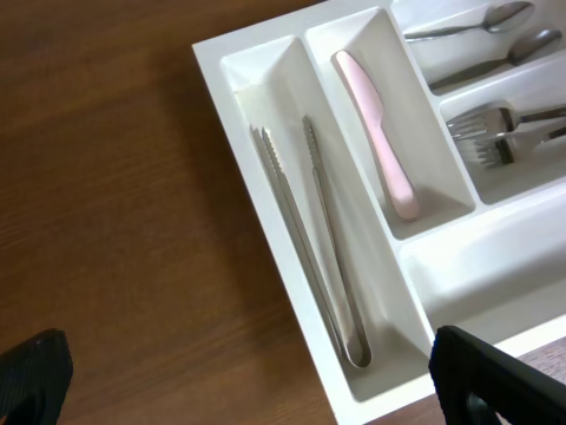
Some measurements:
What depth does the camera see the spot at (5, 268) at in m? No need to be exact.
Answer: about 0.32 metres
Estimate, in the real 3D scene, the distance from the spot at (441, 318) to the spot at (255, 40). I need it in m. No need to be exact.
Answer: about 0.30 metres
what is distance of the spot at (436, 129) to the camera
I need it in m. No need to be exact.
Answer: about 0.34 metres
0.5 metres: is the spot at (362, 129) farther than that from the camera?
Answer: no
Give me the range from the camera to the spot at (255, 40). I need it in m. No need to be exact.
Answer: about 0.33 metres
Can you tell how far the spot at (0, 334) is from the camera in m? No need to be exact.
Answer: about 0.32 metres
